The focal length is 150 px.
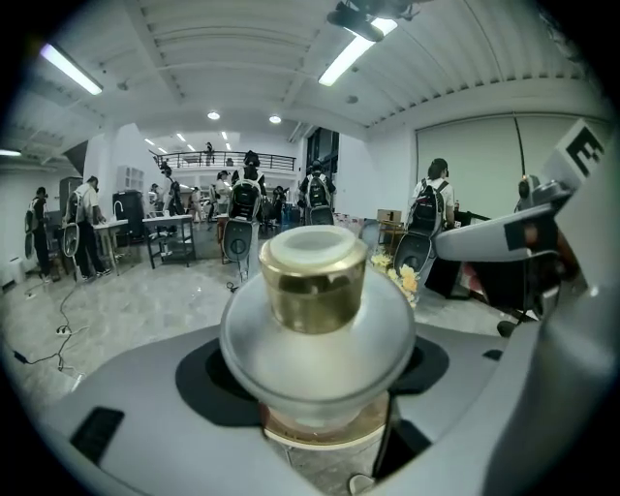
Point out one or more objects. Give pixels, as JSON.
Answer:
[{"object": "container", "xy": [315, 321]}]

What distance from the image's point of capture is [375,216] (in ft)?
9.71

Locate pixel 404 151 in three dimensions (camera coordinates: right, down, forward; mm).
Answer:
(1647, -1699, 2059)

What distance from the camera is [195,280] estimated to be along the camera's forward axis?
1516 millimetres

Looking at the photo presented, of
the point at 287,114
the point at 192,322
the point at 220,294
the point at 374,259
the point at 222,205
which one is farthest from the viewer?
the point at 222,205

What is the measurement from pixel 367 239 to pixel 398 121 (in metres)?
2.35

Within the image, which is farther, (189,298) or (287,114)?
(287,114)

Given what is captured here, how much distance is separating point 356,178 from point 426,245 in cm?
286.3

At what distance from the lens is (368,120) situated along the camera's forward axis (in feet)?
7.62

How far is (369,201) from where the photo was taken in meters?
3.06

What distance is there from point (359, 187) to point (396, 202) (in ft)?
3.76

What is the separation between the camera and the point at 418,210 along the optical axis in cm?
108.7

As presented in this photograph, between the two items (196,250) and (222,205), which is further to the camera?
(222,205)

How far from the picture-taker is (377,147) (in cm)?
257.5

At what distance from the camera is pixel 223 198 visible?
304.6 centimetres

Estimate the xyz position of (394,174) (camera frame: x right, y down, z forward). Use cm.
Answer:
(154.9, -135.0, 234.5)

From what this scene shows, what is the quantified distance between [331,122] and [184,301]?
365.1cm

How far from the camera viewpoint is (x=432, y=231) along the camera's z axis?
99.8 centimetres
